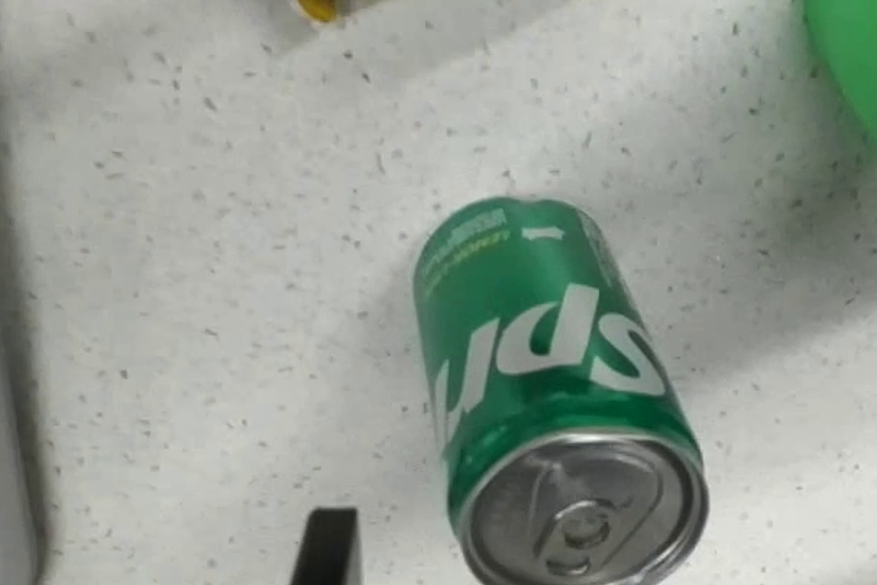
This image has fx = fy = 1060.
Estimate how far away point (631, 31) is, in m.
0.27
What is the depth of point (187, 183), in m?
0.28
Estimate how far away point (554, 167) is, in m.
0.29
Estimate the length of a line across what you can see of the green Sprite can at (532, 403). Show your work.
Physical size: about 5.2 cm
Edge pixels: (434, 421), (666, 380)
Size in pixels = sqrt((666 - 434)^2 + (421 - 380)^2) = 236 px
